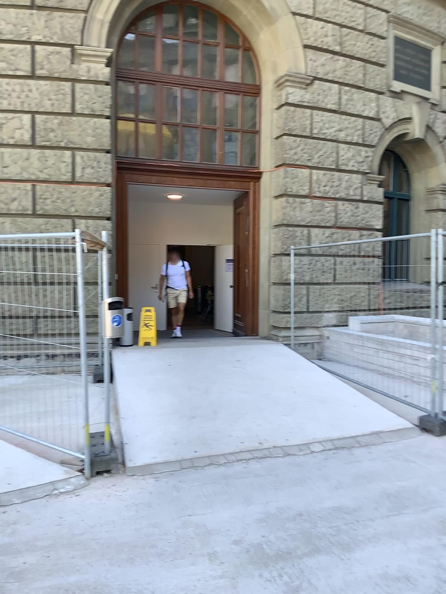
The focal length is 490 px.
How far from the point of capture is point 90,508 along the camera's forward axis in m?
3.43

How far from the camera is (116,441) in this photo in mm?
4531

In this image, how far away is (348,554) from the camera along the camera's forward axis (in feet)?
9.28

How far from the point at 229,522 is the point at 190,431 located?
5.14 ft

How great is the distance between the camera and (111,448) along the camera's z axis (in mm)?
4121

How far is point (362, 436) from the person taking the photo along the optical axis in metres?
4.71

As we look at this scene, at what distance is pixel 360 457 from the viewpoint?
4.30 meters

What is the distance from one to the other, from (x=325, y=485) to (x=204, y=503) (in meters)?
0.94

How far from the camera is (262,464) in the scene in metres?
4.19

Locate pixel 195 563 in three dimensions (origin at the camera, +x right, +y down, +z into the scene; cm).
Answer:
(-15, 154, 278)

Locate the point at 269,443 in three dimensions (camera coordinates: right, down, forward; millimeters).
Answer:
(432, 1392, 4500)

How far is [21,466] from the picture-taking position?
158 inches

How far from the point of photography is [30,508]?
135 inches

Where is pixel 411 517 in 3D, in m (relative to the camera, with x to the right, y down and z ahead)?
(1.23, 1.48, 3.22)
